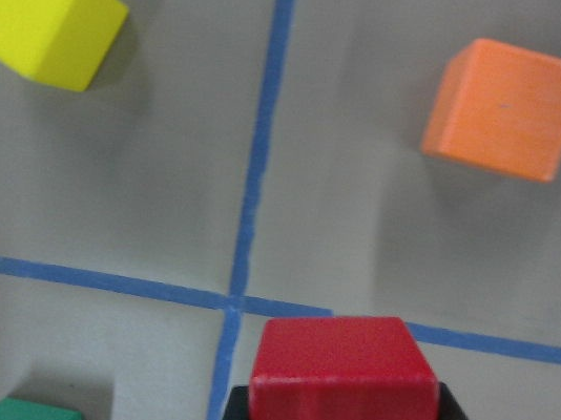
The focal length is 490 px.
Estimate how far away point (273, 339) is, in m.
0.147
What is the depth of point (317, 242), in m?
0.263
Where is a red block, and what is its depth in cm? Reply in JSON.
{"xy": [345, 396], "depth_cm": 12.4}
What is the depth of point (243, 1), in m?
0.244
